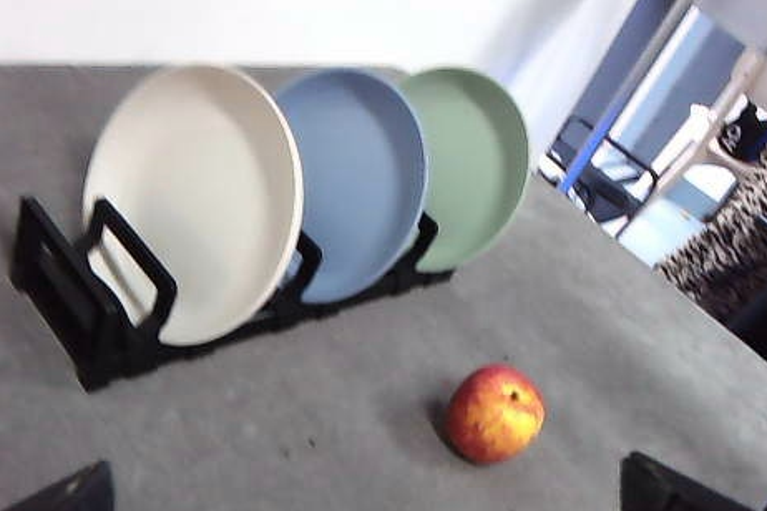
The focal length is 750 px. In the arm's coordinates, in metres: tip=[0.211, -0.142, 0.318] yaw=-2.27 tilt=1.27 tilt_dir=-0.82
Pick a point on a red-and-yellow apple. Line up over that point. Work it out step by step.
Red-and-yellow apple: pixel (495, 418)
Spot straight below the gripper: below the image
Gap right in the image ≈ 0.197 m
Gap up in the image ≈ 0.313 m
Image right, in the arm's axes = (cos(yaw), sin(yaw)) = (cos(-2.27), sin(-2.27)) = (-0.644, -0.765)
Image up, in the arm's axes = (-sin(yaw), cos(yaw)) = (0.765, -0.644)
Move = gap right × image right + gap up × image up = 0.197 × (-0.644, -0.765) + 0.313 × (0.765, -0.644) = (0.113, -0.352) m
New position = tip + move = (0.211, -0.142) + (0.113, -0.352) = (0.324, -0.494) m
Length of the move = √(0.113² + (-0.352)²) = 0.370 m
Already lined up (within 0.02 m)? 0.370 ≥ 0.02, so no
